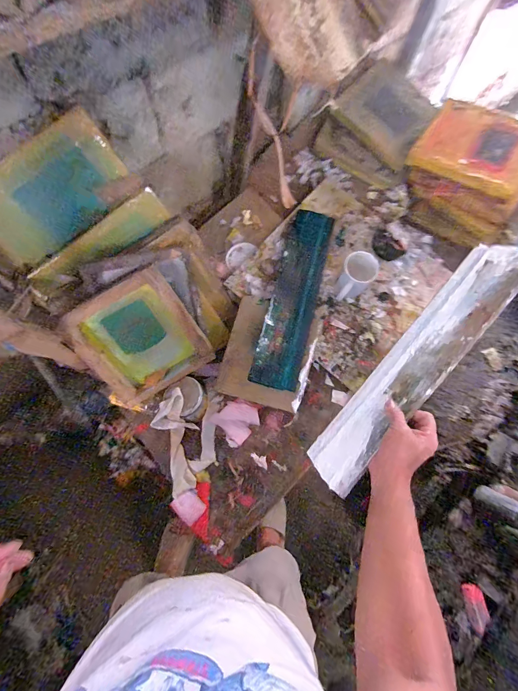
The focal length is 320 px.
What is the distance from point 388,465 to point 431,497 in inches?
46.66

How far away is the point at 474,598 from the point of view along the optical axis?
3.946 ft

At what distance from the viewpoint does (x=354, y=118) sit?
911 mm

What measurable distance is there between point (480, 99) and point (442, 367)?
8.128ft

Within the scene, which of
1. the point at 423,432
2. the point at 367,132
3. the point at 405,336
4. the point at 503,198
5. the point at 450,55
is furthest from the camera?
the point at 450,55

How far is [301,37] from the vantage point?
0.529 meters

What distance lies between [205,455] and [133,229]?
1.816 ft

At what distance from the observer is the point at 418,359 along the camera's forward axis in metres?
0.548

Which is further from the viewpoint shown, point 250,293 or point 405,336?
point 250,293

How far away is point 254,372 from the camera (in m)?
0.709

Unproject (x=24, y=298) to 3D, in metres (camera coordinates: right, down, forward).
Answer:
(-0.524, -0.105, 0.704)

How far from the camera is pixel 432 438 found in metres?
0.498

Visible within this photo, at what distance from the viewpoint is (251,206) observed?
94.6cm

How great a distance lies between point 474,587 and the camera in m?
1.216

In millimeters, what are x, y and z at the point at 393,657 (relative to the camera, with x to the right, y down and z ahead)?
(148, 343, 346)

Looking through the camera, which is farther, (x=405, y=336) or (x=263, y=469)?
(x=263, y=469)

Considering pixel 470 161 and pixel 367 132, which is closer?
pixel 470 161

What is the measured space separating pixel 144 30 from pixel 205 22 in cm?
15.8

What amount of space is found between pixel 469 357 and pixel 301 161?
48.91 inches

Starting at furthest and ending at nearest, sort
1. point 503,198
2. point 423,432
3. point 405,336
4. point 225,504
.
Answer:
point 503,198
point 225,504
point 405,336
point 423,432

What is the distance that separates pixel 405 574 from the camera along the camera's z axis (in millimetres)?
399

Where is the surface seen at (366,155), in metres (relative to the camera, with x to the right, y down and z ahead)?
(0.321, -0.567, 0.940)

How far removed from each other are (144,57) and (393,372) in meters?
0.826
